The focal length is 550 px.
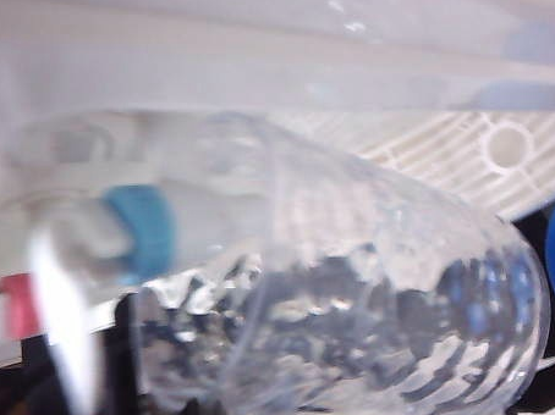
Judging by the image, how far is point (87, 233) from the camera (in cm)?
12.0

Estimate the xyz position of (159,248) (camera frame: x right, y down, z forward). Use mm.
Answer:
(-27, 9, 127)

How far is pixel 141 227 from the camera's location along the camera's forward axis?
0.410ft

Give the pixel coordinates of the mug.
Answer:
(368, 299)

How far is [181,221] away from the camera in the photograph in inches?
5.13

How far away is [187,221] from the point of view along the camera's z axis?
131mm

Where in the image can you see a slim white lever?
(60,320)

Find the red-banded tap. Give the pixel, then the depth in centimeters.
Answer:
(20, 306), 20.2 centimeters

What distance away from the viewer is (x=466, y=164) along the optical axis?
0.271 m

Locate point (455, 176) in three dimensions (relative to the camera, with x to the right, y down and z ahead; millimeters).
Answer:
(87, -15, 277)

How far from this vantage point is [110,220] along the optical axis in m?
0.123

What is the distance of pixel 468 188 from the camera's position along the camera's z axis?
0.272 meters

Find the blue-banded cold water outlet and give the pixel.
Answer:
(143, 232)

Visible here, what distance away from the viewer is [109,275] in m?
0.122
